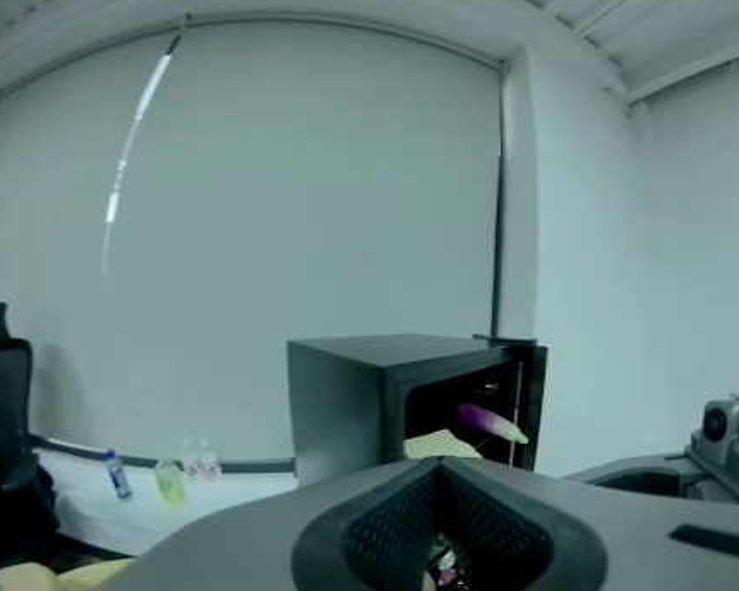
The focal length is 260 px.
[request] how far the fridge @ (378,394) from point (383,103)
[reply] 124.9cm
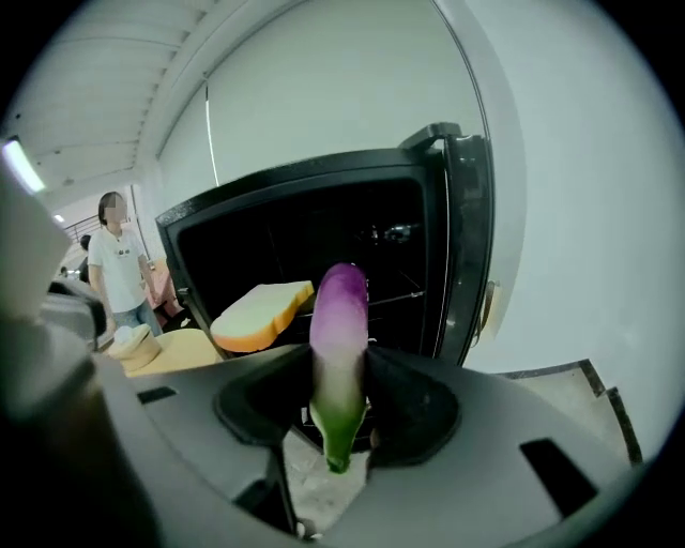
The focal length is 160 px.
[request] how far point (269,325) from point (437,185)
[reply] 24.1cm
